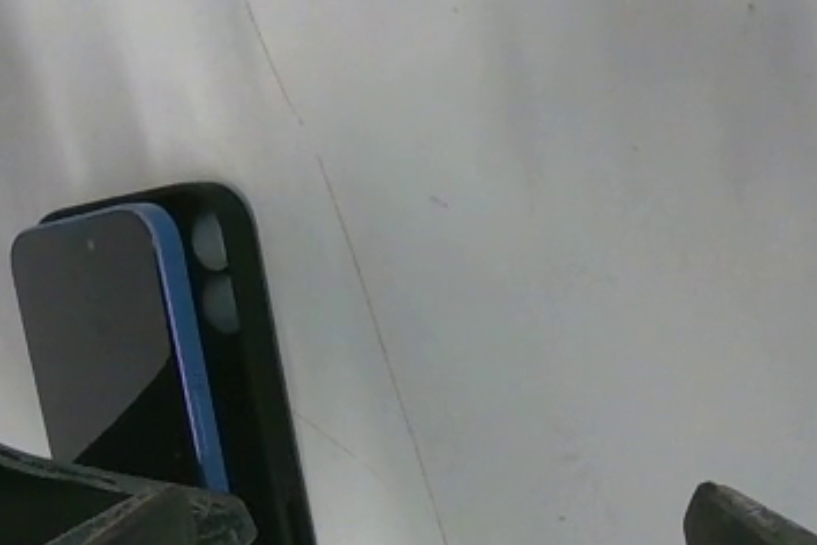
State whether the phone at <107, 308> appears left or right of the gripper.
left
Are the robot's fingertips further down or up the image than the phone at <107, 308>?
down
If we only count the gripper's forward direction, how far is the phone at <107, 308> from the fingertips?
9.7 cm
